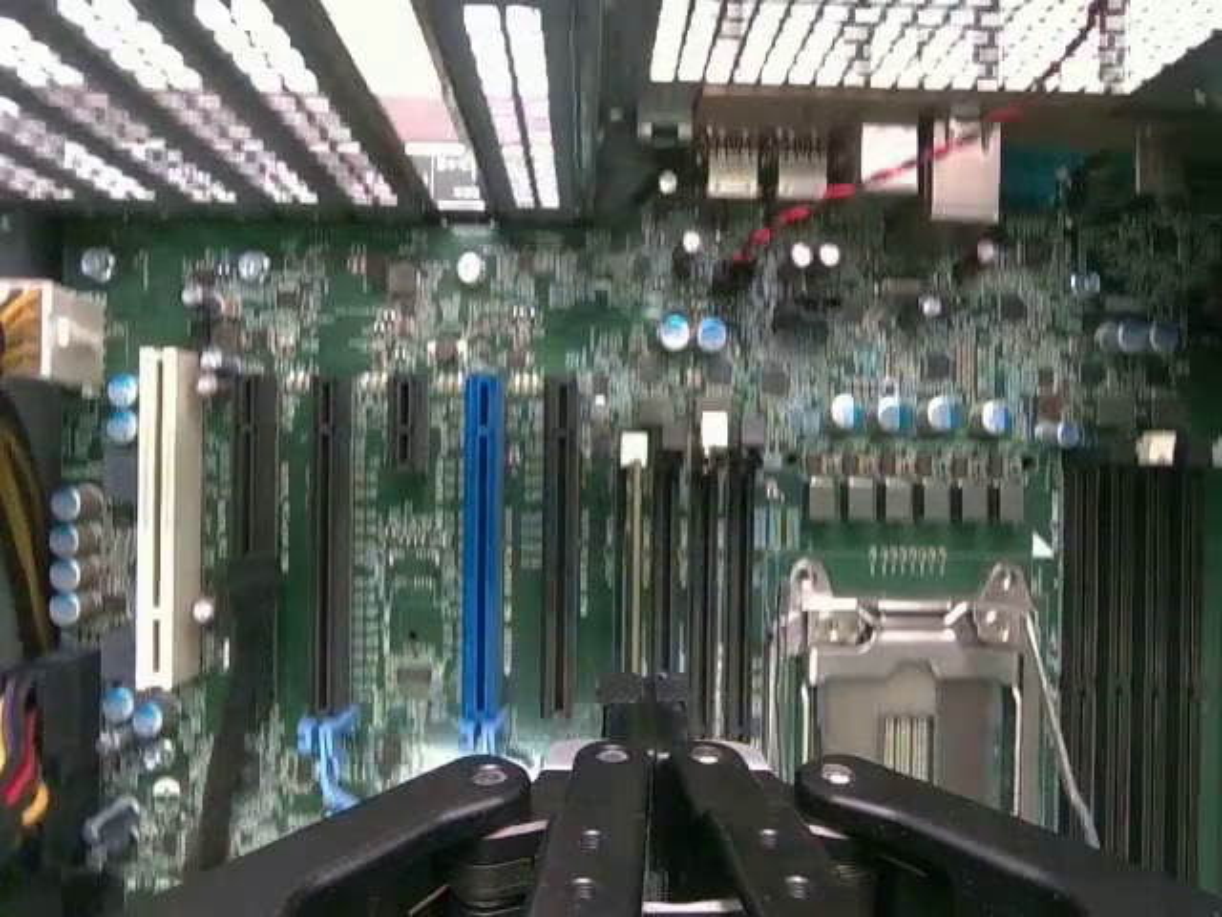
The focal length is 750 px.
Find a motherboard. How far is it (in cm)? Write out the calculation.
Position in the image: (516, 467)
Edges: (104, 557), (1064, 522)
Apparent size = sqrt((1064 - 104)^2 + (557 - 522)^2) = 961 px
Actual size: about 26.3 cm
Distance from the camera = focal length * actual size / apparent size = 750 * 26.3 / 961 = 20.5 cm
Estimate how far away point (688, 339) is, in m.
0.20
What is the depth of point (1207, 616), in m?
0.21
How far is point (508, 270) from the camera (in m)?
0.20
